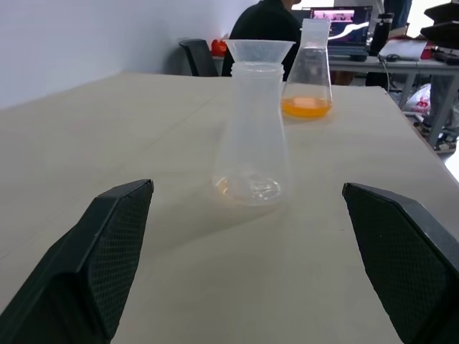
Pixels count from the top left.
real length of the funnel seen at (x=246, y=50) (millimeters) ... 47
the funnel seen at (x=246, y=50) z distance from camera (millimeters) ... 222
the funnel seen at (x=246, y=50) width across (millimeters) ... 16
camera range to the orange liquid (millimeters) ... 465
